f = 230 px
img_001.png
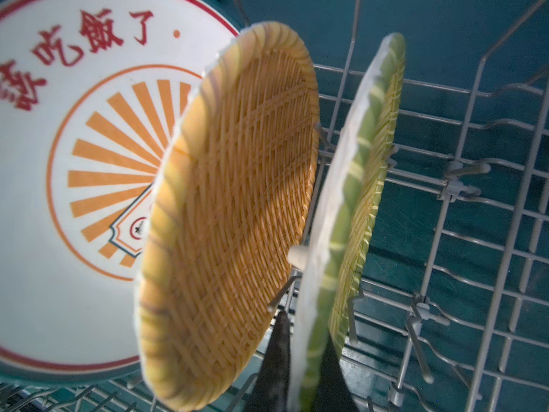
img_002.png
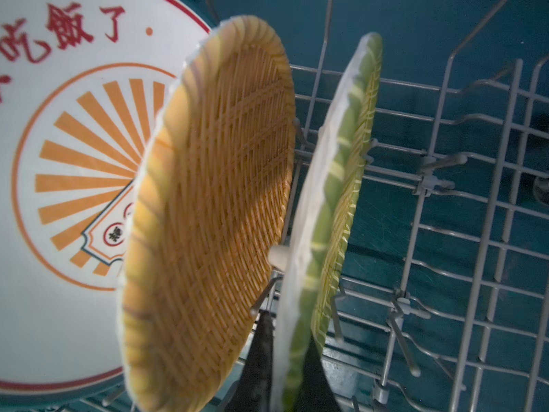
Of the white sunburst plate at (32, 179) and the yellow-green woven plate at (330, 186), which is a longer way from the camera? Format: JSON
{"result": "white sunburst plate"}
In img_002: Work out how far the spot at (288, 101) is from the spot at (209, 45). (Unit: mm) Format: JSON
{"result_mm": 94}
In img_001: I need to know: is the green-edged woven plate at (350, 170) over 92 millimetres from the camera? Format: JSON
{"result": false}
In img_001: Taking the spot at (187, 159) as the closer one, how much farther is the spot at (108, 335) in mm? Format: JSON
{"result_mm": 72}
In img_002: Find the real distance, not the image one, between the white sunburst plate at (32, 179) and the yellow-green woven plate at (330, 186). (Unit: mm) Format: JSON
{"result_mm": 120}
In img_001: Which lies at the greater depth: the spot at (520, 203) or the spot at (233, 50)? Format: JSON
{"result": "spot at (520, 203)"}
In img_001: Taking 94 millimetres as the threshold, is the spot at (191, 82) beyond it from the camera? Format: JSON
{"result": true}
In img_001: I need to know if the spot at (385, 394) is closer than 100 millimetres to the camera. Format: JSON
{"result": false}
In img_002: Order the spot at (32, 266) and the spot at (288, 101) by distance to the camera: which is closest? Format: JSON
{"result": "spot at (32, 266)"}
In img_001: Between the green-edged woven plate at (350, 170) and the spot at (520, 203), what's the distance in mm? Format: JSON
{"result_mm": 152}
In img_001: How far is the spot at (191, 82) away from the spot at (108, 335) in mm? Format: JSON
{"result_mm": 139}
